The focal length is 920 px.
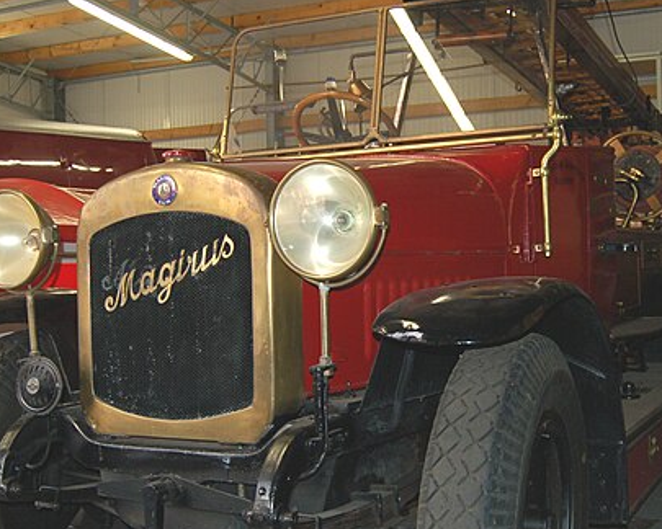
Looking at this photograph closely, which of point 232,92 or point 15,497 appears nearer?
point 15,497

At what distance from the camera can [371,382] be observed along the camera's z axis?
238 centimetres

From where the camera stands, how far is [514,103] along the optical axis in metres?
3.17

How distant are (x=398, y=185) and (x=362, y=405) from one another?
0.75 meters

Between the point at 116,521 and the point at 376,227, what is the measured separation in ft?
5.06

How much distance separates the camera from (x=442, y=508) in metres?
2.01

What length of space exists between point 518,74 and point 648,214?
8.75 feet

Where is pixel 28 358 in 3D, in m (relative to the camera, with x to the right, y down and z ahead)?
(-0.83, 0.26, 2.55)

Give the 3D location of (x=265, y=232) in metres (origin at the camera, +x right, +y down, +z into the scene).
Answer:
(-0.16, -0.08, 2.24)

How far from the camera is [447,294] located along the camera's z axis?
2.24 m

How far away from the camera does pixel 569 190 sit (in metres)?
3.51

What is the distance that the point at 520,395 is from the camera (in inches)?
85.6

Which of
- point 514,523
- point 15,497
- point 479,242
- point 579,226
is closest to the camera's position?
point 514,523

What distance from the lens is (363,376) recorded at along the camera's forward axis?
2.67 m

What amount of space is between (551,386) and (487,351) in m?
0.20

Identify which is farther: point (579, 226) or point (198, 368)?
point (579, 226)

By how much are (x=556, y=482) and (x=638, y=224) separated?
3452 mm

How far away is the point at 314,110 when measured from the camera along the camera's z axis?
145 inches

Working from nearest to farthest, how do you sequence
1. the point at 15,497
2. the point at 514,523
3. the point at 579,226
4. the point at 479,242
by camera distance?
the point at 514,523
the point at 15,497
the point at 479,242
the point at 579,226

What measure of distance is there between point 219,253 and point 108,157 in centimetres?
581

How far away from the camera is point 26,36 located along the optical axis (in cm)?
1505

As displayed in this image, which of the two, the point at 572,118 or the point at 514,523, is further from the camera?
the point at 572,118

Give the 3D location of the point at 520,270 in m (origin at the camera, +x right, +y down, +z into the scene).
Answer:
(0.65, 0.02, 3.12)
